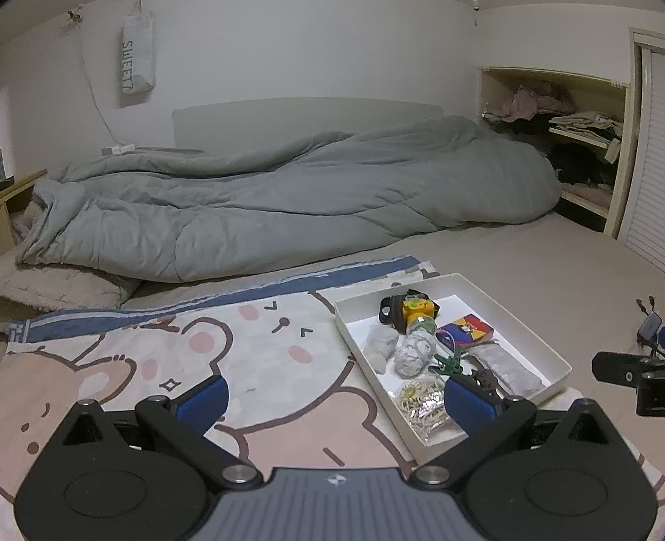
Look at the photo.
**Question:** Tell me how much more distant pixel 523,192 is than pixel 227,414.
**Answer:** 616mm

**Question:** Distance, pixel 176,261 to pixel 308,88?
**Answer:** 860mm

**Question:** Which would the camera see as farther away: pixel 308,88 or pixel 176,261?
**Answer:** Pixel 308,88

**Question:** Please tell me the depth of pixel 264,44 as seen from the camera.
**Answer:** 994mm

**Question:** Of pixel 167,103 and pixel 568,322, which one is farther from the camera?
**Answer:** Pixel 167,103

